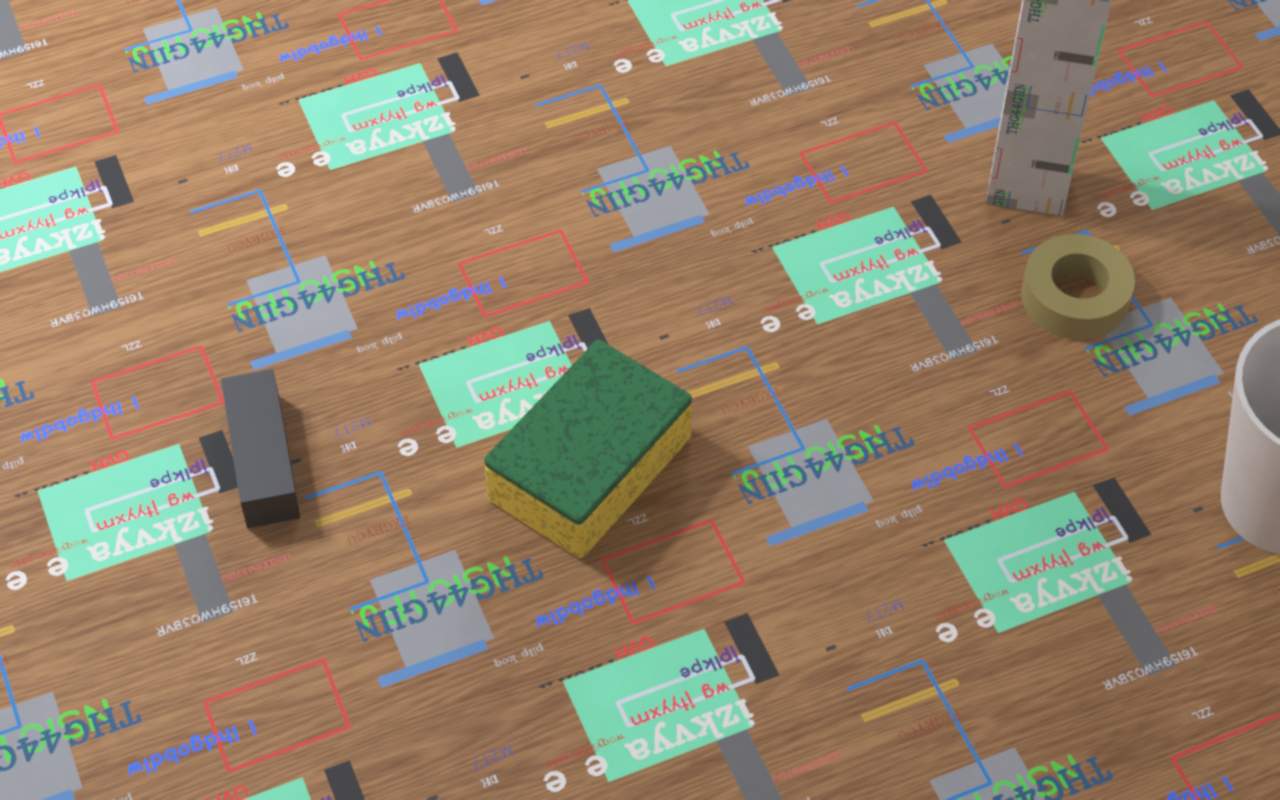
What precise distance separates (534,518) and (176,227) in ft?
0.968

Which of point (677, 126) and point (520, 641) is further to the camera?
point (677, 126)

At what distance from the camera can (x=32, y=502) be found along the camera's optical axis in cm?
121.9

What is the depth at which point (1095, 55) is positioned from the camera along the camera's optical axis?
122.5 centimetres

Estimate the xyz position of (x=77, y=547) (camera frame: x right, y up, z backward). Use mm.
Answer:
(-292, -76, -1202)

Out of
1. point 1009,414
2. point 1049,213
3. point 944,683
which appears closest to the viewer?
point 944,683

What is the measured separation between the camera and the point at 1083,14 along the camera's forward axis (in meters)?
1.204

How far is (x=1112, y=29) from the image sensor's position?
1.418 metres

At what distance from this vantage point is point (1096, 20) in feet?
3.953

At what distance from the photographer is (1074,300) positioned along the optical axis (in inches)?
50.09

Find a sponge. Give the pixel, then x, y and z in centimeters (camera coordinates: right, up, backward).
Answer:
(588, 448), at (-2.6, -2.5, -119.2)

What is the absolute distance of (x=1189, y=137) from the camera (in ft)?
4.485

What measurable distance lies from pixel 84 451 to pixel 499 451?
0.229m

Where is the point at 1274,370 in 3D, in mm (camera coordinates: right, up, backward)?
(323, 15, -1181)

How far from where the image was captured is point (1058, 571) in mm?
1194

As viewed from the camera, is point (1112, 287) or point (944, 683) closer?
point (944, 683)

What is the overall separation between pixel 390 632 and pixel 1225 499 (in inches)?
17.18

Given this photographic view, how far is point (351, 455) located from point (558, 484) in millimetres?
127
